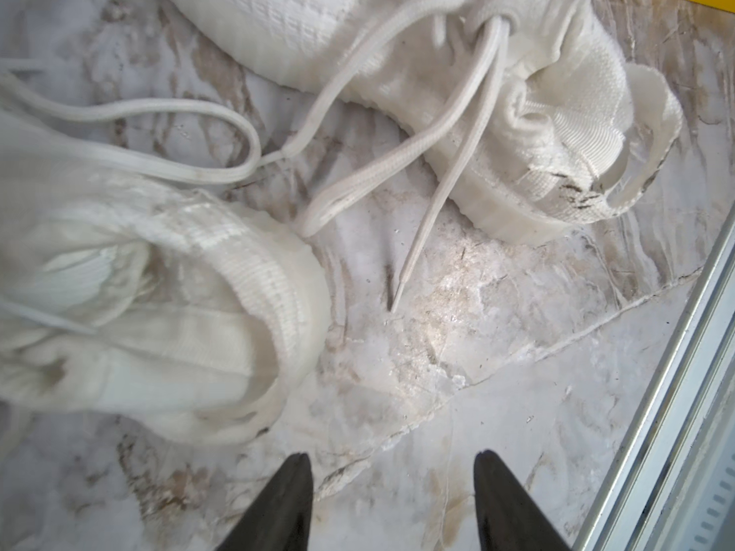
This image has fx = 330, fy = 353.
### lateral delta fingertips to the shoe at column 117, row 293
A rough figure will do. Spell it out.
left: seven centimetres

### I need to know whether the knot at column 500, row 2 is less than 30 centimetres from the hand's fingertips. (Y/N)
Y

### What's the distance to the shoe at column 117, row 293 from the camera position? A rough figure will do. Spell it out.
eight centimetres

